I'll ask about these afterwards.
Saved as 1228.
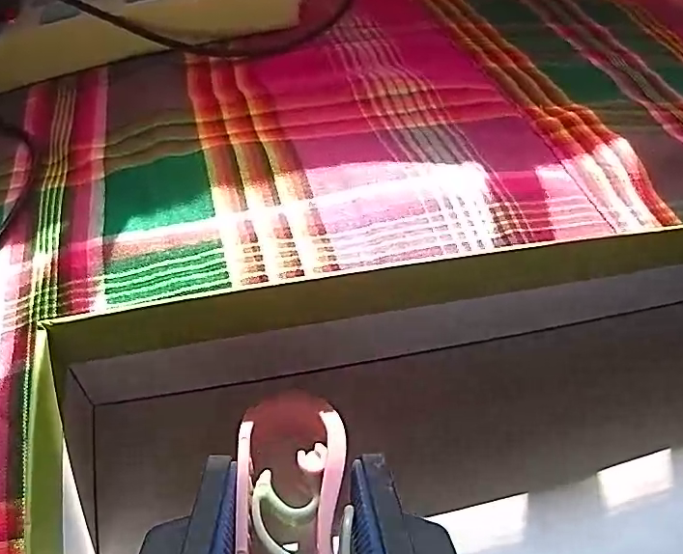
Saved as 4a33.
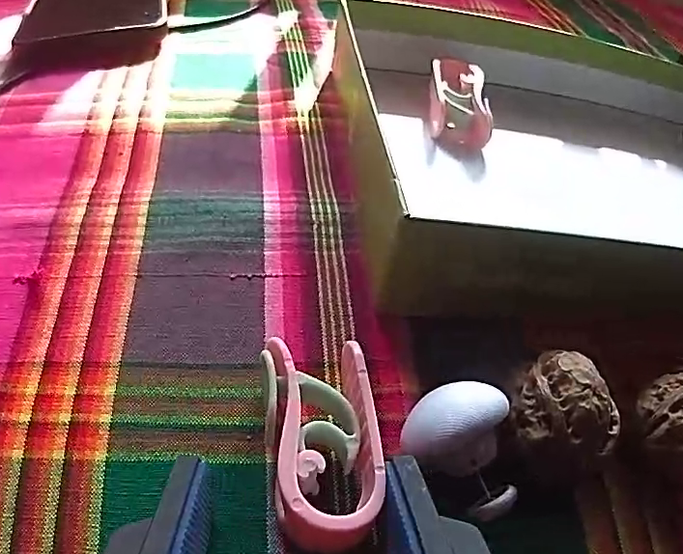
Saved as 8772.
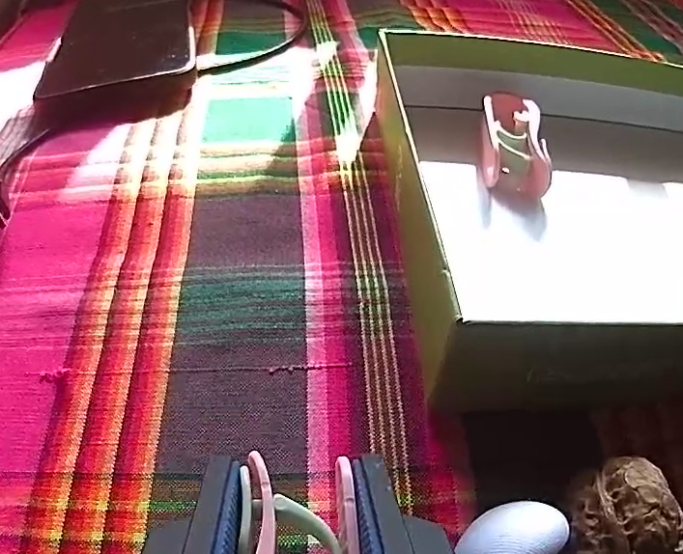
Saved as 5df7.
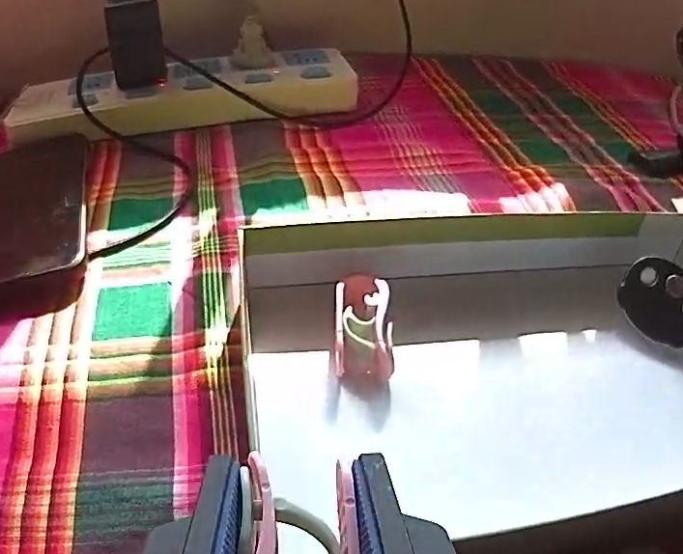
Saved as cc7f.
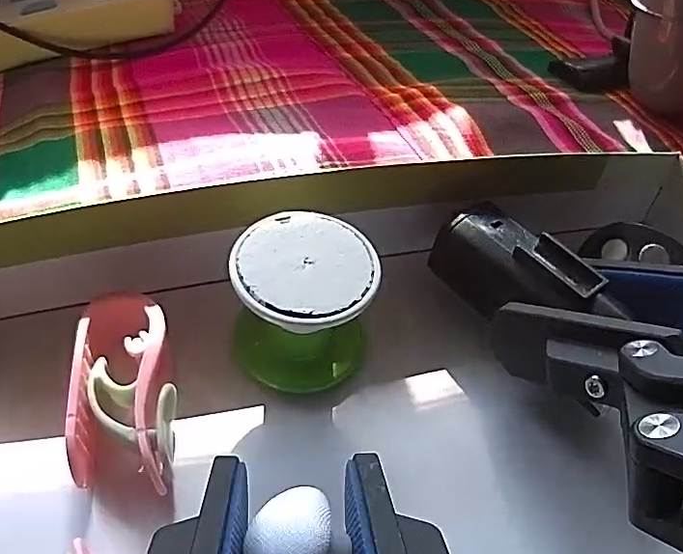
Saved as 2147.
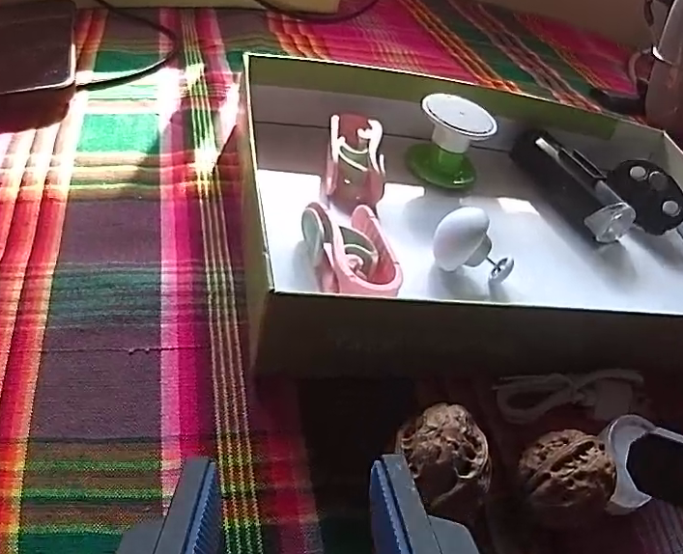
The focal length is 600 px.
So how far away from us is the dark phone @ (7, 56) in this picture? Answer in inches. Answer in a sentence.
In this image, the depth of the dark phone @ (7, 56) is roughly 10.4 inches.
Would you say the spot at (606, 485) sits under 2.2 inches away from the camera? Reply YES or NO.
NO
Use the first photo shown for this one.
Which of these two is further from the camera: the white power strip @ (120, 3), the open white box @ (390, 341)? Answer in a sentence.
Between the white power strip @ (120, 3) and the open white box @ (390, 341), the object deeper in the scene is the white power strip.
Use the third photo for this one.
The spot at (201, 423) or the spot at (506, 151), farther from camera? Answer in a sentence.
Ranking the spot at (201, 423) and the spot at (506, 151) by depth, the farther comes out as the spot at (506, 151).
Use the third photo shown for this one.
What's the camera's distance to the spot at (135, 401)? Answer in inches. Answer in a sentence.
The photo places the spot at (135, 401) at a depth of 5.7 inches.
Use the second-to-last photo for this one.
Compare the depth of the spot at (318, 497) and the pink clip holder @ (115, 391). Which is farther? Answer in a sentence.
Depth comparison of the spot at (318, 497) and the pink clip holder @ (115, 391): the farther is the pink clip holder @ (115, 391).
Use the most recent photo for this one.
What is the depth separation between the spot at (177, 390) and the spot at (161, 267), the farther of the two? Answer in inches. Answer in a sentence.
Subtracting the depth of the spot at (177, 390) from that of the spot at (161, 267) gives 1.3 inches.
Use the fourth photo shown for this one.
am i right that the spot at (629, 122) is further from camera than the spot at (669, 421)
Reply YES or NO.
YES
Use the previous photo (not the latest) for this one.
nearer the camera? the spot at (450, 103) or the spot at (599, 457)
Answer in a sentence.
Of the two, the spot at (450, 103) and the spot at (599, 457), the one nearest the camera is the spot at (599, 457).
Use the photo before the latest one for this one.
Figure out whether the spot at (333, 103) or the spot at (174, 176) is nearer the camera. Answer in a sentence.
Between the spot at (174, 176) and the spot at (333, 103), the one closer to the camera is the spot at (174, 176).
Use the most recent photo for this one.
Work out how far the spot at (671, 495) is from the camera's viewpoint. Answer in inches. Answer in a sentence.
Along the camera's viewing axis, the spot at (671, 495) is 5.3 inches out.
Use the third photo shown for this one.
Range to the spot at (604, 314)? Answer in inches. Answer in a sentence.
Relative to the camera, the spot at (604, 314) sits at a depth of 6.7 inches.
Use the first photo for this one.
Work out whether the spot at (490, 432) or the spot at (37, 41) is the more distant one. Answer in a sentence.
Between the spot at (490, 432) and the spot at (37, 41), the more distant from the lens is the spot at (37, 41).
